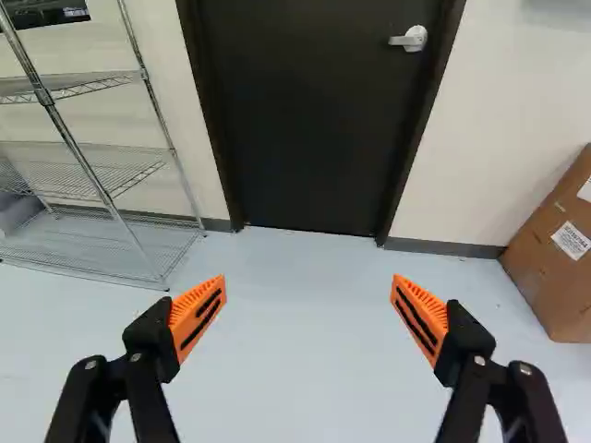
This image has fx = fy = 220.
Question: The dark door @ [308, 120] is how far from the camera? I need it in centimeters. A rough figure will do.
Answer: Its depth is about 101 cm.

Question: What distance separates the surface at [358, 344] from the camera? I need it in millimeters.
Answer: Depth: 935 mm.

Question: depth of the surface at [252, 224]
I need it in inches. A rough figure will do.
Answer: 58 in or so.

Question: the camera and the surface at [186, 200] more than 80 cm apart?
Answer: yes

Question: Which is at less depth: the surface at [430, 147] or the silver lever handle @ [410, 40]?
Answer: Pretty sure it's the silver lever handle @ [410, 40].

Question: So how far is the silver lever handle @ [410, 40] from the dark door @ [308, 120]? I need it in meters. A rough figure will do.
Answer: Close to 0.46 m.

